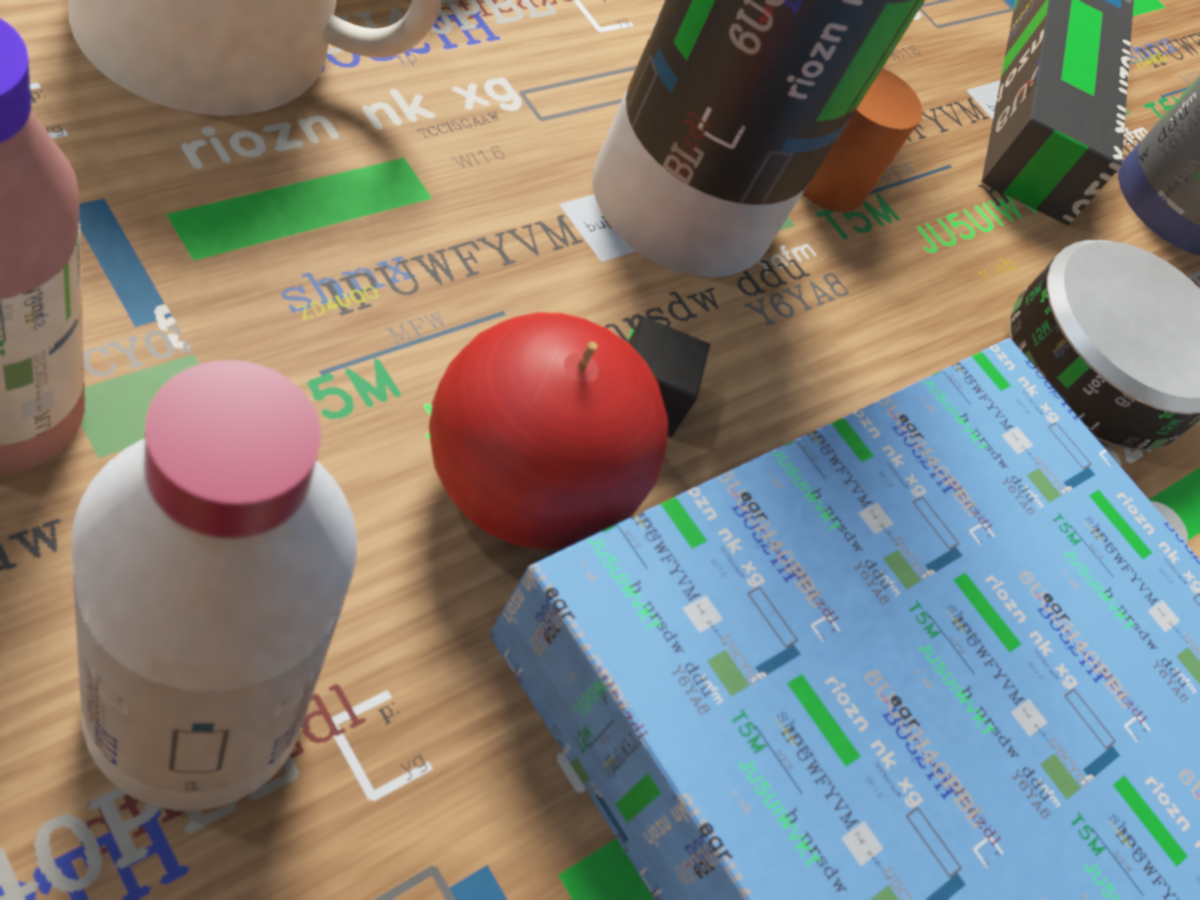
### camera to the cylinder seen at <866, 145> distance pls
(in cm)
Around 48.5 cm

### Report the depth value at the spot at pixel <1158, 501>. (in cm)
Around 48.3 cm

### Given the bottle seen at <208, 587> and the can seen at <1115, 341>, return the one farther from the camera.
The can

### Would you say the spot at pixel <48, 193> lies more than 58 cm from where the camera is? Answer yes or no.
No

